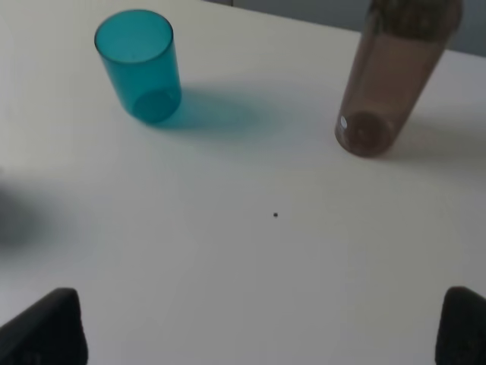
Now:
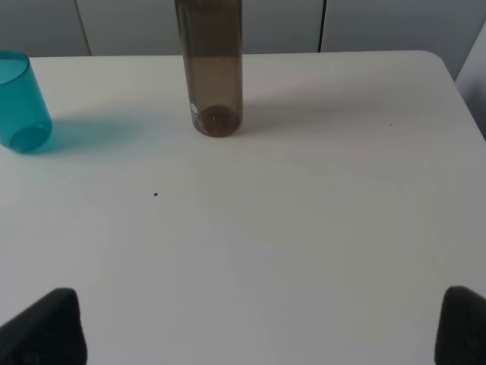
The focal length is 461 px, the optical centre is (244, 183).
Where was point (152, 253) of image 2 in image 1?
[261, 292]
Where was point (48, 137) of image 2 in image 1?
[176, 110]
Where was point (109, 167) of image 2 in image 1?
[232, 165]
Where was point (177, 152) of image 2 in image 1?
[309, 164]
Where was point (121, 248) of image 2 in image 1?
[230, 274]
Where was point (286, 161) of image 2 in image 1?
[435, 212]
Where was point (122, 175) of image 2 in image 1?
[245, 179]
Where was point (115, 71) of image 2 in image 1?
[258, 34]
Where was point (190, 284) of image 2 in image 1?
[296, 345]
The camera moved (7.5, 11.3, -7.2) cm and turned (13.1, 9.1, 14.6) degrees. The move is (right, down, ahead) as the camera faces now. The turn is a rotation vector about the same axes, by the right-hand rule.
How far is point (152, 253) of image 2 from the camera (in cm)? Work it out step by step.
Same point in image 1: (261, 292)
Lens distortion: small
Corrected for the turn = (261, 292) rotated by (-13.1, -9.1, -14.6) degrees = (230, 412)
Shift in y = 412 - 253 = 159 px
Pixels from centre = 412 - 183 = 229 px
Depth = (focal length * move down - pixels from centre * move ahead) / shift = (461 * 11.3 - 229 * (-7.2)) / 159 = (5209.3 - (-1648.8)) / 159 = 6858.1 / 159 = 43.1 cm
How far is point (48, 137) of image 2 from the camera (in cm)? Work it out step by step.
Same point in image 1: (176, 110)
Lens distortion: small
Corrected for the turn = (176, 110) rotated by (-13.1, -9.1, -14.6) degrees = (96, 244)
Shift in y = 244 - 137 = 107 px
Pixels from centre = 244 - 183 = 61 px
Depth = (focal length * move down - pixels from centre * move ahead) / shift = (461 * 11.3 - 61 * (-7.2)) / 107 = (5209.3 - (-439.2)) / 107 = 5648.5 / 107 = 52.8 cm
